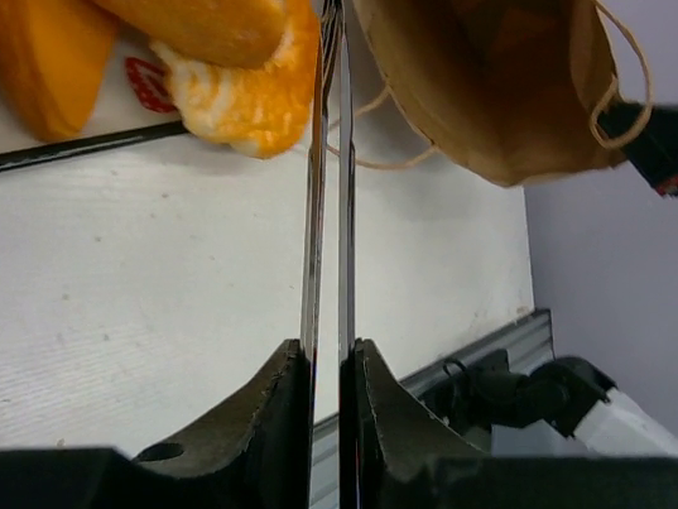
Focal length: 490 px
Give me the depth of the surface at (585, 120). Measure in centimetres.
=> 47.1 centimetres.
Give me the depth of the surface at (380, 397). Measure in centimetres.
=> 9.5 centimetres.
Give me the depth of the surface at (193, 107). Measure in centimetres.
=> 28.0 centimetres.
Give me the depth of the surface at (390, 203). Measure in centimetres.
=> 49.7 centimetres.
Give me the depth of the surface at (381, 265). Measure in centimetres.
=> 48.2 centimetres.
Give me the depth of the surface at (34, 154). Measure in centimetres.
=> 24.7 centimetres.
